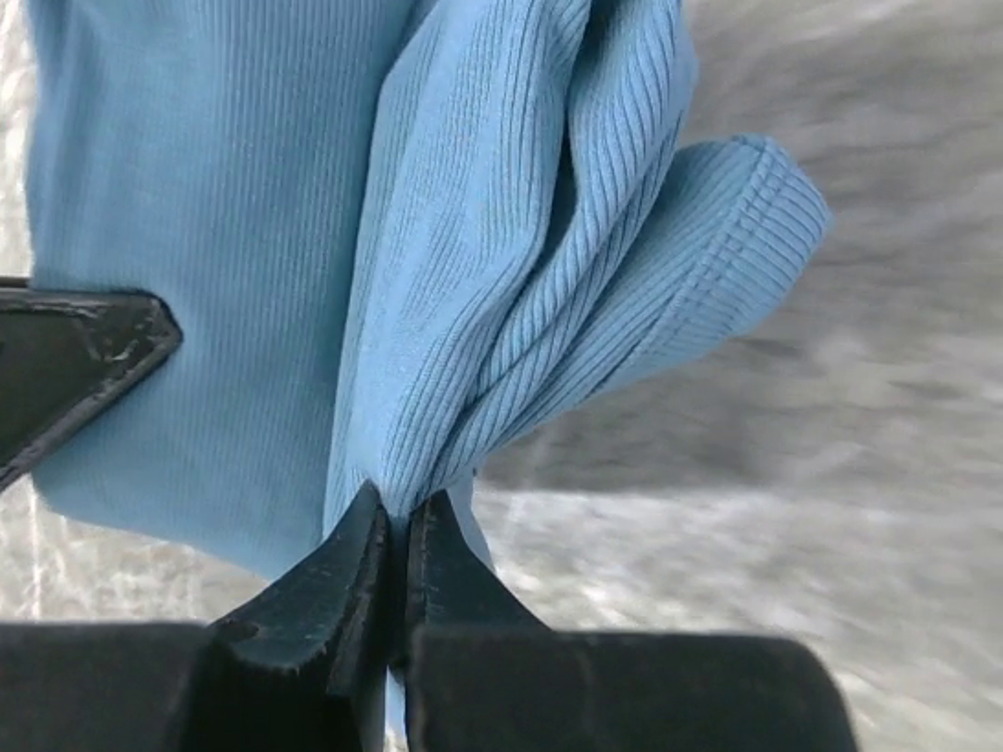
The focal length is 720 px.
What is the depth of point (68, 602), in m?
0.439
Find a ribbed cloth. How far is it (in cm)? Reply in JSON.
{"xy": [418, 217], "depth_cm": 13.4}
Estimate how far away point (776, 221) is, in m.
0.127
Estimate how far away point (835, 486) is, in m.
0.207
